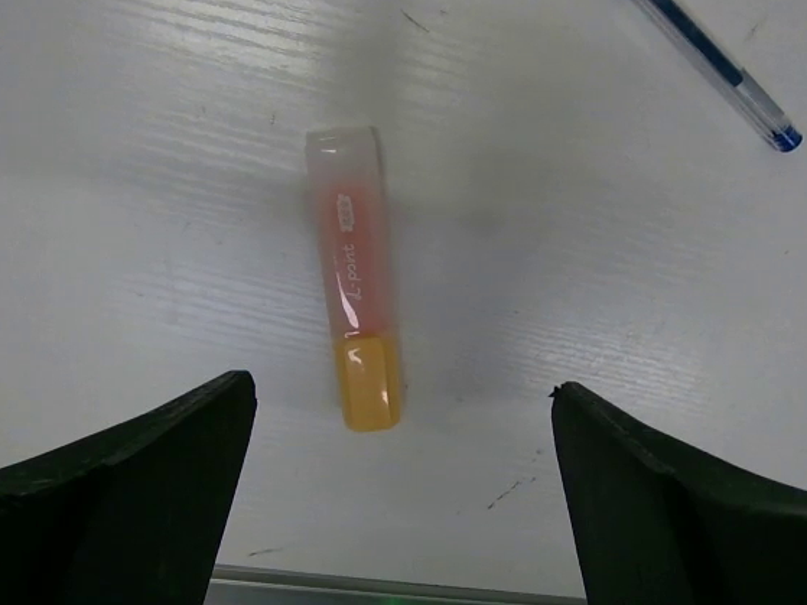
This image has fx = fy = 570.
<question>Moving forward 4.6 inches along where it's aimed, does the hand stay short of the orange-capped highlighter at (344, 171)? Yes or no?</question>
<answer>no</answer>
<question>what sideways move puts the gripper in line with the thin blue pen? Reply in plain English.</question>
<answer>Lining my fingers up with the thin blue pen takes a sideways move of 4.6 inches right.</answer>
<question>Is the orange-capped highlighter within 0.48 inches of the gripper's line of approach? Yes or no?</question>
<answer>no</answer>
